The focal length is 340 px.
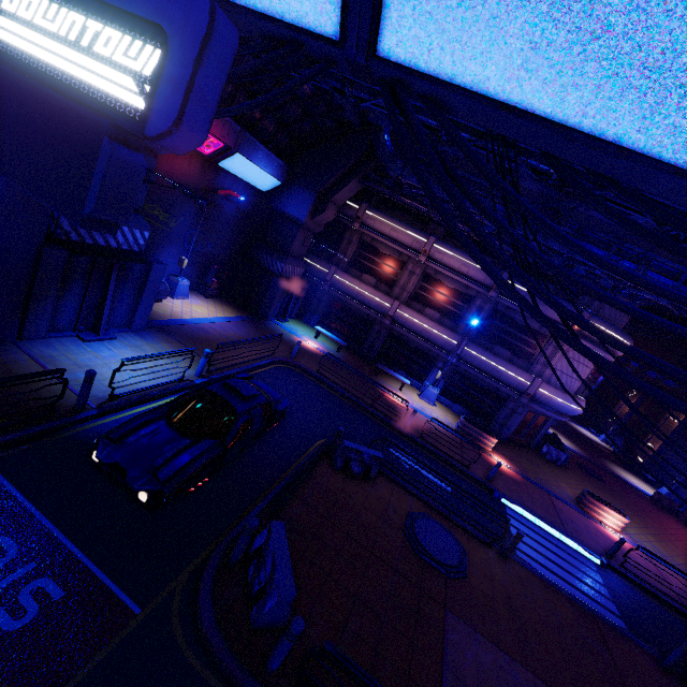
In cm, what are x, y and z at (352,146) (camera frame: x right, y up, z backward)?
(51, 1107, -1931)

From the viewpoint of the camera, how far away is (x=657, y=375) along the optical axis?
95.9ft

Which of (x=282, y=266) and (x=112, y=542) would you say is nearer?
(x=112, y=542)

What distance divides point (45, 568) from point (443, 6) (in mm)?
9218

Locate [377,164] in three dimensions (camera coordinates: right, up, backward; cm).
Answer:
(196, 1036, -1991)

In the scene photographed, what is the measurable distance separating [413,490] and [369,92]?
11.9 metres

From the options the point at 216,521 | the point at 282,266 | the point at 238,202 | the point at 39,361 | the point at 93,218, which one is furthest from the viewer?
the point at 282,266

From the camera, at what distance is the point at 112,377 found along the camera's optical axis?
8.84 m

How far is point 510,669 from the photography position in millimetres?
7562

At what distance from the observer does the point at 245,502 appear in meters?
8.46

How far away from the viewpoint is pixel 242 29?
493 cm

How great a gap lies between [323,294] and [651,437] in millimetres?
37578

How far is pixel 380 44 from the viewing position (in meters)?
3.95

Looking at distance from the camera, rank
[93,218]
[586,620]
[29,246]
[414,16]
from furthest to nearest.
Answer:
[586,620] > [29,246] > [414,16] > [93,218]

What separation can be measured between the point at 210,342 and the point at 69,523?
9.55m

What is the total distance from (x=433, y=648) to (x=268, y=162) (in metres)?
20.6

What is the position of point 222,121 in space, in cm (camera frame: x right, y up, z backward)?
(-518, 951, -1474)

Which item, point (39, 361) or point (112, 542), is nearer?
point (112, 542)

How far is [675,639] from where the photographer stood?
471 inches

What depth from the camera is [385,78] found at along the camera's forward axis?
167 inches

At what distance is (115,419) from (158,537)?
3.65m

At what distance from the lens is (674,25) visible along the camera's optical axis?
274cm

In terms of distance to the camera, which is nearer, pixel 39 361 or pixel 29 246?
pixel 29 246
